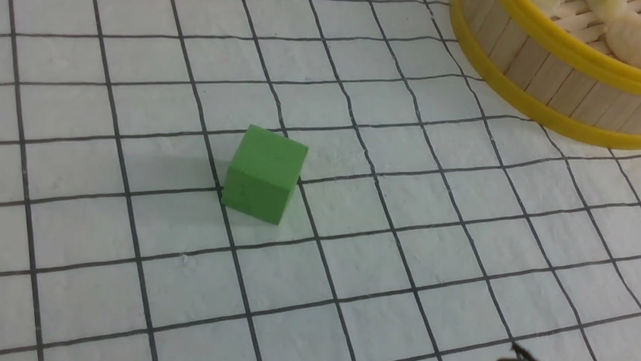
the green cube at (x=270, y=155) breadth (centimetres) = 3.7
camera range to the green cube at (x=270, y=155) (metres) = 0.377
